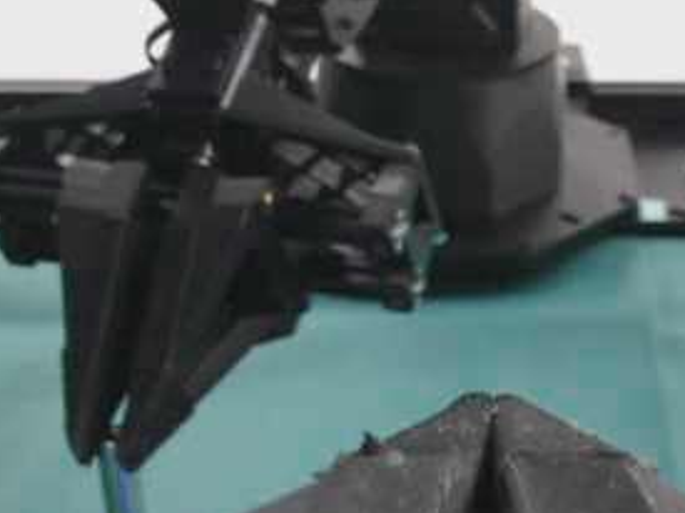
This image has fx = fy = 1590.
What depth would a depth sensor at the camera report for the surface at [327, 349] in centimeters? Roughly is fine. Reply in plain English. The surface at [327, 349] lies at roughly 63 centimetres from the camera.
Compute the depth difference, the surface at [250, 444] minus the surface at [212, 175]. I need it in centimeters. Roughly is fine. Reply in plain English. The distance from the camera to the surface at [250, 444] exceeds that to the surface at [212, 175] by 18 centimetres.
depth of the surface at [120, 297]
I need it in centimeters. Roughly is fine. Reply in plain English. From the lens, the surface at [120, 297] is about 38 centimetres away.
